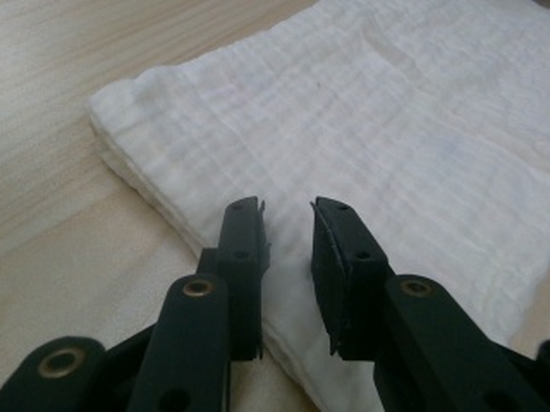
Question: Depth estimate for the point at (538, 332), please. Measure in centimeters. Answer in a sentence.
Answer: The point at (538, 332) is at a depth of 12.5 cm.

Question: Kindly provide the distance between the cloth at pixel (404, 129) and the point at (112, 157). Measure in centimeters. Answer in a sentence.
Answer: The estimated distance from the point at (112, 157) to the cloth at pixel (404, 129) is 11.3 cm.

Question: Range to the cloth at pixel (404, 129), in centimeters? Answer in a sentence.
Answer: The cloth at pixel (404, 129) is at a depth of 15.5 cm.

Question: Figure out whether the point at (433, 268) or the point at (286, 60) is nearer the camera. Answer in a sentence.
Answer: Of the point at (286, 60) and the point at (433, 268), the lower depth value goes to the point at (433, 268).

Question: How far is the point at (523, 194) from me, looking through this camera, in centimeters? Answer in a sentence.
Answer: The z-distance from the camera to the point at (523, 194) is 15.2 cm.

